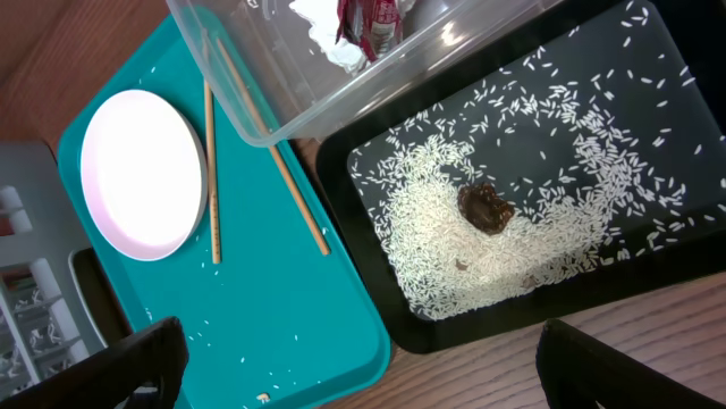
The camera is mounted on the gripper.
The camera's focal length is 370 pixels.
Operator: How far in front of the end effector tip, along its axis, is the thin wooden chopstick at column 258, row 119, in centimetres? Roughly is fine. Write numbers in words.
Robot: Twenty centimetres.
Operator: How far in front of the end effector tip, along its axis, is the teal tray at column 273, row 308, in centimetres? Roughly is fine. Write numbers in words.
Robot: Twenty-three centimetres.
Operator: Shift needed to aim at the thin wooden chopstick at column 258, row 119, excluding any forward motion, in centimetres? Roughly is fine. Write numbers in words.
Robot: Eight centimetres left, one centimetre up.
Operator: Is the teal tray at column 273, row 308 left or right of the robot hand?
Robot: Left.
